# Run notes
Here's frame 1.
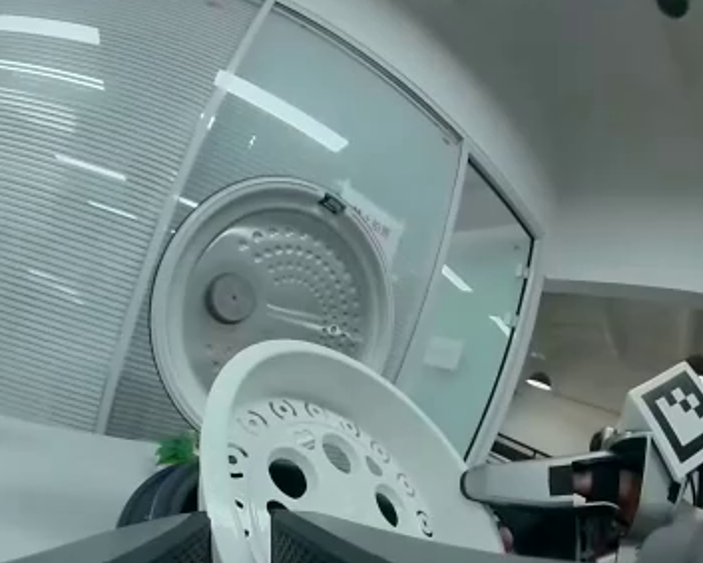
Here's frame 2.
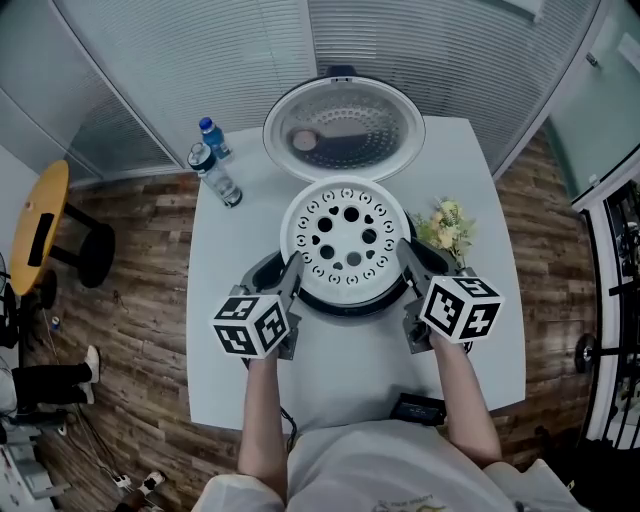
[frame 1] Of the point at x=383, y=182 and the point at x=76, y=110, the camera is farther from the point at x=383, y=182.
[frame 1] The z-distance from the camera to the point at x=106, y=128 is 28.0 inches.
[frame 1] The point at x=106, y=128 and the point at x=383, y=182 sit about 40.0 inches from each other.
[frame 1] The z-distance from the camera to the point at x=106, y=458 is 14.5 inches.
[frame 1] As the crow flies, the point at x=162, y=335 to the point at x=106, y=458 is 17.1 inches.
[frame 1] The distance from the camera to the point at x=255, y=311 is 11.2 inches.
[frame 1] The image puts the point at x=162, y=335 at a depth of 8.4 inches.
